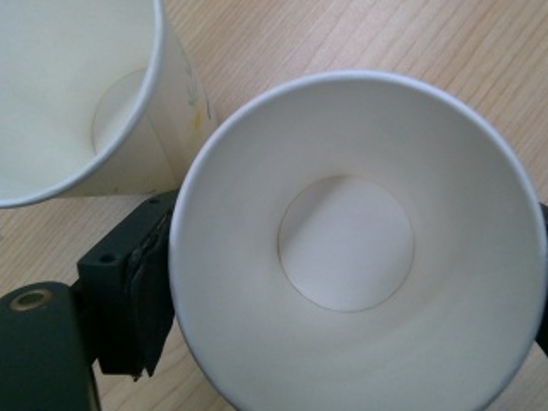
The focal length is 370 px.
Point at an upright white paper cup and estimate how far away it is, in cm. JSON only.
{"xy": [355, 257], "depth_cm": 14.0}
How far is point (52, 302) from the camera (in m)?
0.063
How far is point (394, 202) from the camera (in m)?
0.137
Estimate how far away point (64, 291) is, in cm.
6.5
